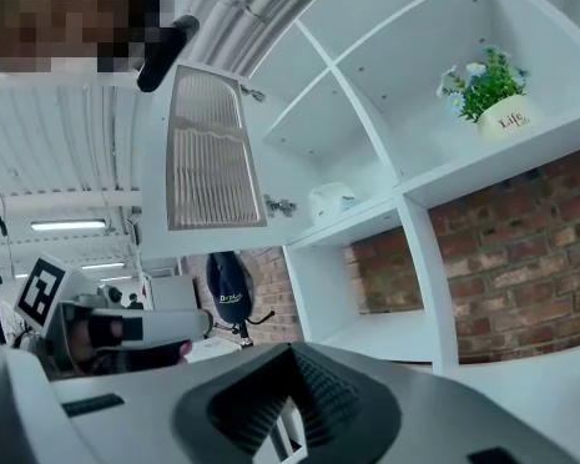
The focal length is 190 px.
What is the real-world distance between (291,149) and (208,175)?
309 millimetres

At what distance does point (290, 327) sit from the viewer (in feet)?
2.988

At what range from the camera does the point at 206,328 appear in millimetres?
145

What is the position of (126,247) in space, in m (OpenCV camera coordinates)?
(-3.883, 0.290, 3.666)

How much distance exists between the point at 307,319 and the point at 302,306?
0.113 ft

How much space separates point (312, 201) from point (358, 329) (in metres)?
0.336

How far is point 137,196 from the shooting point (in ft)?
8.129

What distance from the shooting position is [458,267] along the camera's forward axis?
40.3 centimetres

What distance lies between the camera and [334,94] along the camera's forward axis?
0.416m

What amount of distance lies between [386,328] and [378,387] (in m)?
0.415

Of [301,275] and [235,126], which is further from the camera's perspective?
[235,126]

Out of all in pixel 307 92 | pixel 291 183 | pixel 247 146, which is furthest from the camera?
pixel 291 183

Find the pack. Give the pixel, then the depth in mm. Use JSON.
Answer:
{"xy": [333, 200], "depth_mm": 375}

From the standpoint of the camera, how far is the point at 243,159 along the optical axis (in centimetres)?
46.8

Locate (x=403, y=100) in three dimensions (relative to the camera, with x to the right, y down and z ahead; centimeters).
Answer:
(31.5, -37.8, 43.4)

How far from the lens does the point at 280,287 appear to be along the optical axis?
0.964 meters

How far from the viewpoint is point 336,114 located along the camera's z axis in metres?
0.483

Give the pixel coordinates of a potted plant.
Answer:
[492,105]

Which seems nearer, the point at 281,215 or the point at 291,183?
the point at 281,215
